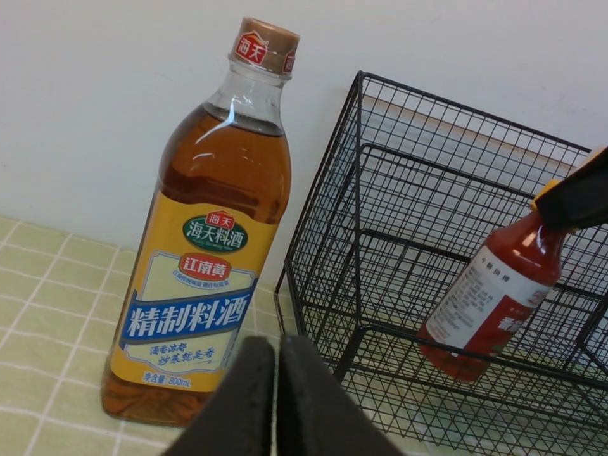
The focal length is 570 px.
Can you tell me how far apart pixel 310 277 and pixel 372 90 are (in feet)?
0.605

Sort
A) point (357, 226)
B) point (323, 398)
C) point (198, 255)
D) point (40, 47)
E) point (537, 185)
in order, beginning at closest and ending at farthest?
point (323, 398), point (198, 255), point (357, 226), point (40, 47), point (537, 185)

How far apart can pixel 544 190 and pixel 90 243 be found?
0.412 meters

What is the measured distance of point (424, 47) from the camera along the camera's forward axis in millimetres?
534

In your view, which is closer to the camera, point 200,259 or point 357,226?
point 200,259

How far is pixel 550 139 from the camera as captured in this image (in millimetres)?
587

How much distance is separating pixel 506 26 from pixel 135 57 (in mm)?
335

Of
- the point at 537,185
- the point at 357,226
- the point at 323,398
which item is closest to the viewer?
the point at 323,398

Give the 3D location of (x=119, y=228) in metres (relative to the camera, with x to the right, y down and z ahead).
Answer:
(-0.188, 0.001, 0.572)

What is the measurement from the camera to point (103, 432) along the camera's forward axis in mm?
355

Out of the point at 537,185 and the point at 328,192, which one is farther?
the point at 537,185

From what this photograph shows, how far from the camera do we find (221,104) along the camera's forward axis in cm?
31.5

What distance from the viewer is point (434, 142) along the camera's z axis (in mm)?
575

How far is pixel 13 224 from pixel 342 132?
0.329 m

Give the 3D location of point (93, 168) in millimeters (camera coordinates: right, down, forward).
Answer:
(-203, -58, 542)

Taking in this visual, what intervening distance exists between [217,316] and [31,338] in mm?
158

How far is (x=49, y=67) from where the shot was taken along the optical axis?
49.5cm

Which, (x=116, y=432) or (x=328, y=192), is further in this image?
(x=328, y=192)

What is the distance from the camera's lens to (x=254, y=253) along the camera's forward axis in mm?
338

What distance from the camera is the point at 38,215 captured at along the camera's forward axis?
0.556m

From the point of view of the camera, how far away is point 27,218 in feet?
1.822

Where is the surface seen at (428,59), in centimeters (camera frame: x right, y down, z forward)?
(11.4, -15.5, 53.9)

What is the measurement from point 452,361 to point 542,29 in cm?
32.9
